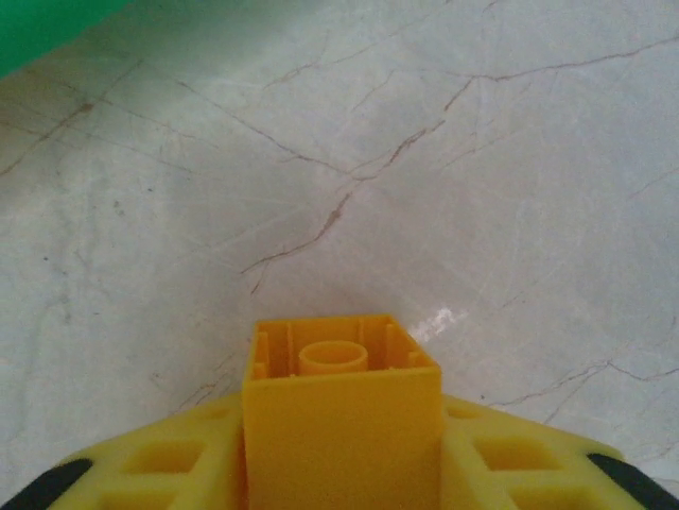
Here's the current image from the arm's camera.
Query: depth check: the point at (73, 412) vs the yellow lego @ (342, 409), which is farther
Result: point at (73, 412)
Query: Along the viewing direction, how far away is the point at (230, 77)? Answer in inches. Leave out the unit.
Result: 3.3
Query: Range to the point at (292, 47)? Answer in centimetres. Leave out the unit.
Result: 8.6
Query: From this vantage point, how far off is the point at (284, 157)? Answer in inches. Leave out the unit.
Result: 3.5
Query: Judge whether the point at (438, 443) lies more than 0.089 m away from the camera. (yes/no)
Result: No.
